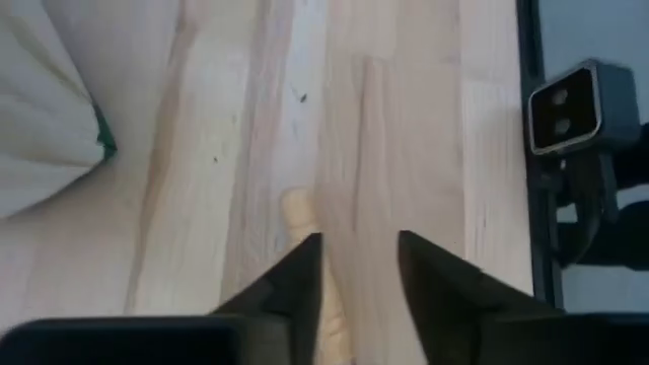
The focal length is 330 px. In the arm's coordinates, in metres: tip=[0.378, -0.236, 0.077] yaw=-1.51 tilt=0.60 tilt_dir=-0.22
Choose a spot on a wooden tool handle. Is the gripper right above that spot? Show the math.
Wooden tool handle: at (299, 211)
Spot straight below the gripper: (319, 251)
Gap right in the image ≈ -0.012 m
Gap up in the image ≈ 0.023 m
Image right, in the arm's axes = (cos(yaw), sin(yaw)) = (cos(-1.51), sin(-1.51)) = (0.061, -0.998)
Image up, in the arm's axes = (-sin(yaw), cos(yaw)) = (0.998, 0.061)
Move = gap right × image right + gap up × image up = -0.012 × (0.061, -0.998) + 0.023 × (0.998, 0.061) = (0.022, 0.013) m
Goal = tip + move = (0.378, -0.236) + (0.022, 0.013) = (0.400, -0.223) m
Length of the move = √(0.022² + 0.013²) = 0.026 m
Lined up (within 0.02 m)? 0.026 ≥ 0.02, so no
